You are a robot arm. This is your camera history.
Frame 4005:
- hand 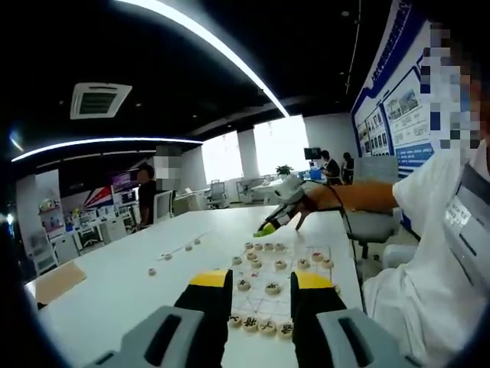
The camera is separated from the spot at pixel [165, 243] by 0.617 m.
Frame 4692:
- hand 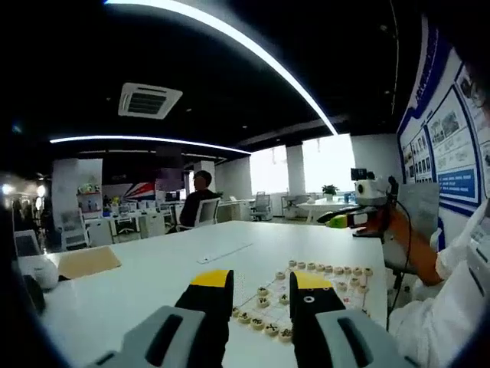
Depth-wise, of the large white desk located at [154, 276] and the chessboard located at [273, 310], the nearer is the chessboard.
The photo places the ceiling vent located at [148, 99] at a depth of 1.655 m.
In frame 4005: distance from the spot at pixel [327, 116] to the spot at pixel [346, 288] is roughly 5.026 m
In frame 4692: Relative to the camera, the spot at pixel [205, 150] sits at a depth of 5.710 m.
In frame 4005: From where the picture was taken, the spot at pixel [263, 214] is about 0.868 m away.
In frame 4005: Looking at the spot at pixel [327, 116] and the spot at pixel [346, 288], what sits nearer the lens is the spot at pixel [346, 288].
